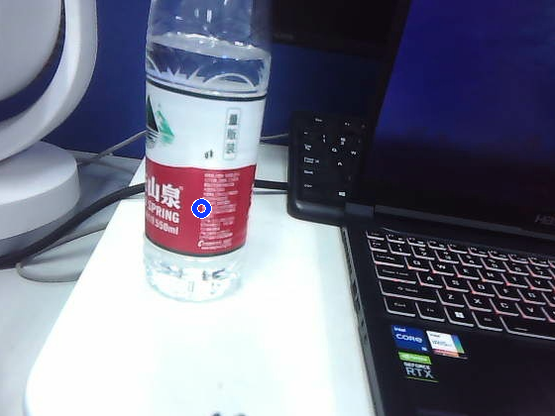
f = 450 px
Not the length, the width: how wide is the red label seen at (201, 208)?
5.6 cm
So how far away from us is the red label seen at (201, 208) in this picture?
24.1 cm
